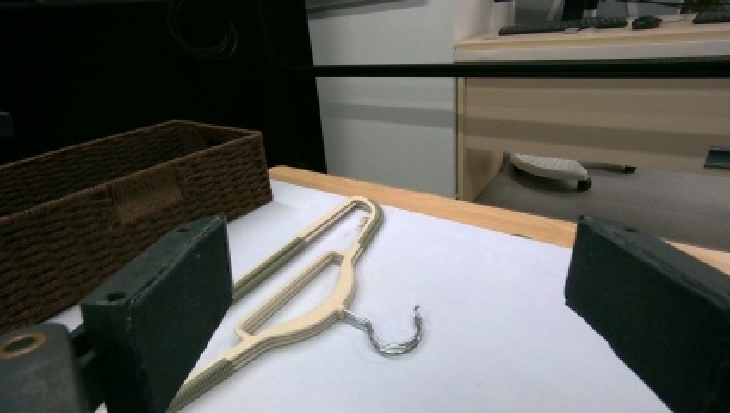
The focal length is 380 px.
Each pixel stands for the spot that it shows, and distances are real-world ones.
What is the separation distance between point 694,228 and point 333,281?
1646mm

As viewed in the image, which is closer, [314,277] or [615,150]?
[314,277]

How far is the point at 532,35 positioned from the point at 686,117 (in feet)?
1.926

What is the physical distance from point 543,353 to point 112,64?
1348 millimetres

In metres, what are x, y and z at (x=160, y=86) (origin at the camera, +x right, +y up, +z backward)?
(-0.689, 0.404, -1.261)

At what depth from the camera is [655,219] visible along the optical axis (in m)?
1.501

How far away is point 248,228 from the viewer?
1.823 ft

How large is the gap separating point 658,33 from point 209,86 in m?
1.492

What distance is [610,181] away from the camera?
1823 millimetres

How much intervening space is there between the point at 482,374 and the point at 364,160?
1653 mm

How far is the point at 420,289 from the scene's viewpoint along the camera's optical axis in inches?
15.47

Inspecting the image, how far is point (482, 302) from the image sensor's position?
1.207 feet

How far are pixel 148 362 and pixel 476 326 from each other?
32.3 centimetres

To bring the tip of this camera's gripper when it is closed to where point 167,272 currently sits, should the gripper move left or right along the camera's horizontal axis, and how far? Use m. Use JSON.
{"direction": "left", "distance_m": 0.044}

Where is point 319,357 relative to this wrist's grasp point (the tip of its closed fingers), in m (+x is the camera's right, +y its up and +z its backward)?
(-0.049, -0.127, -0.217)

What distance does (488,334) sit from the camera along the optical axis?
0.332 metres

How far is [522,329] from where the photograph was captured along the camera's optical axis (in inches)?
13.08

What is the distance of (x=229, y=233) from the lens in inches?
21.55

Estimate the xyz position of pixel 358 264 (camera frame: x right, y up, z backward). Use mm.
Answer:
(-6, -69, -446)

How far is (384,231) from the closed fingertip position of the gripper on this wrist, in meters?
0.394

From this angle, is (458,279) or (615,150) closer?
(458,279)

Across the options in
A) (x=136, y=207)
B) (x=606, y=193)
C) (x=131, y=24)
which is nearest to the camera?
(x=136, y=207)

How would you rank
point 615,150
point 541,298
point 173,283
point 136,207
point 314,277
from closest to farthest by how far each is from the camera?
point 173,283, point 541,298, point 314,277, point 136,207, point 615,150

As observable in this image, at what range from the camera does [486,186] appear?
1.924 meters

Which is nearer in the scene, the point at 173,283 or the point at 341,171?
the point at 173,283

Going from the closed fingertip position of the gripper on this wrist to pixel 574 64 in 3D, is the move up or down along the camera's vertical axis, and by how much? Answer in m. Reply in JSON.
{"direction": "up", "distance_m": 0.370}

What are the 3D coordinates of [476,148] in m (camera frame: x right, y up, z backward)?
(0.469, 0.240, -1.571)
